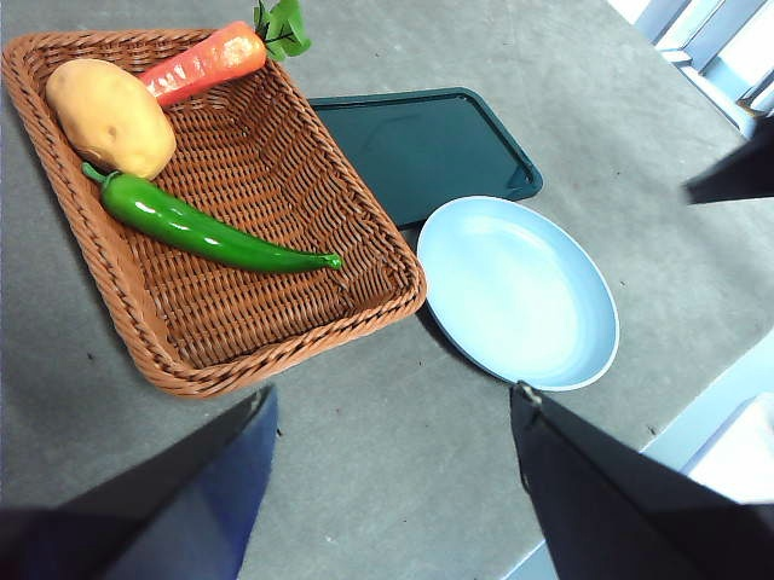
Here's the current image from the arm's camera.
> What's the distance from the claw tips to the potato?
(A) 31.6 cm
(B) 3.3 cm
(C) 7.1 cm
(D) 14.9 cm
A
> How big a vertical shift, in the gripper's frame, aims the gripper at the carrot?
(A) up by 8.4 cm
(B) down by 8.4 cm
A
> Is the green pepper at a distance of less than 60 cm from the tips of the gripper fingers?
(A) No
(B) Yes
B
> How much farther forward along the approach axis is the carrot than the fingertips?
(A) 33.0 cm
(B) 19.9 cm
A
